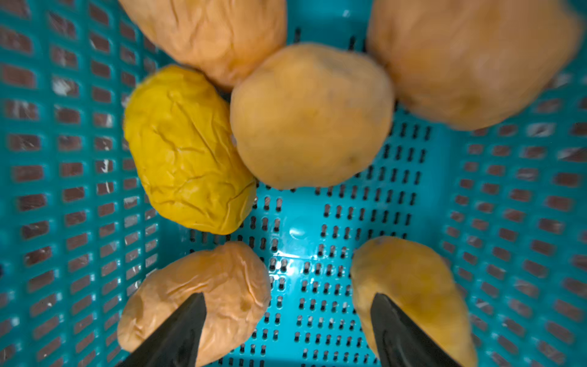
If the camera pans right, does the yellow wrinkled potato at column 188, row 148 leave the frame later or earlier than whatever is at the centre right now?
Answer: earlier
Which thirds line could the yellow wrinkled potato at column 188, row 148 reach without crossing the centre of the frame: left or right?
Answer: left
